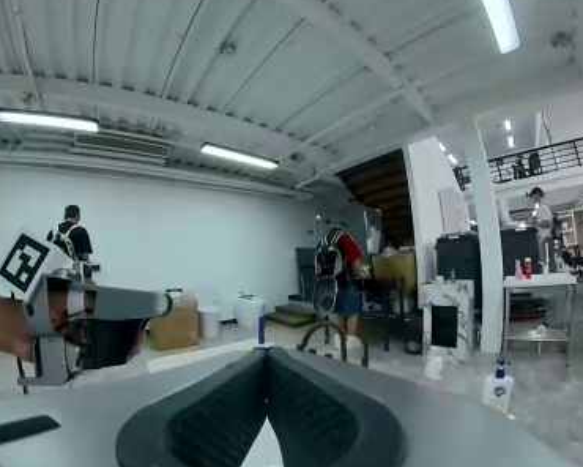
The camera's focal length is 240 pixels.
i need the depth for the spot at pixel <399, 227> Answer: Around 4.59 m.
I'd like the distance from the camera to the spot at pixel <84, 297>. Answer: Roughly 0.19 m.
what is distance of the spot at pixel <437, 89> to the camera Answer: Somewhere near 2.27 m.
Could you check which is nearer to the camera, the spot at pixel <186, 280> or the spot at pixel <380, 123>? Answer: The spot at pixel <380, 123> sits closer.
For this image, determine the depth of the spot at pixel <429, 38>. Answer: The depth is 1.60 m.
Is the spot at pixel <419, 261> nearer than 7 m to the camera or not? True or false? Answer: True.
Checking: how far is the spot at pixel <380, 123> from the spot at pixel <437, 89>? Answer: About 0.91 m apart.
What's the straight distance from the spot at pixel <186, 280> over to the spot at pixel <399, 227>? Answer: Approximately 4.08 m.
